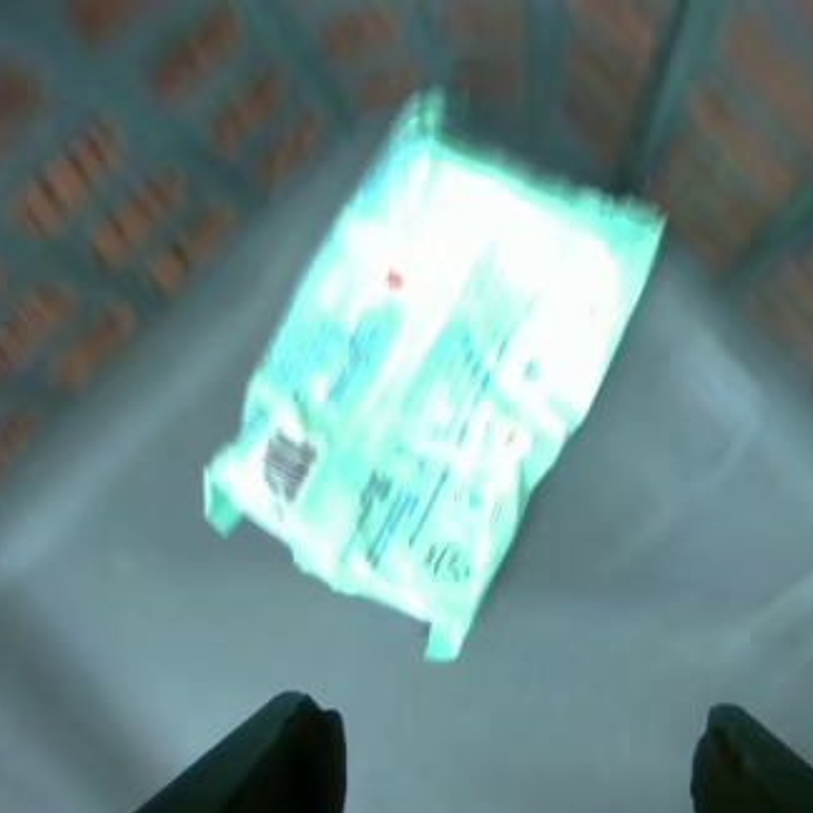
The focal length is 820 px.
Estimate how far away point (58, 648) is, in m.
0.237
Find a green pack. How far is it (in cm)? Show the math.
Position in the image: (427, 377)
Endpoints: (321, 577), (535, 174)
Span in pixels = sqrt((535 - 321)^2 + (577 - 174)^2) = 456 px
True span: about 11.6 cm
Depth = focal length * true span / span in pixels = 820 * 11.6 / 456 = 20.9 cm
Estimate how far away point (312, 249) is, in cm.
21.7
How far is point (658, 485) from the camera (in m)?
0.225
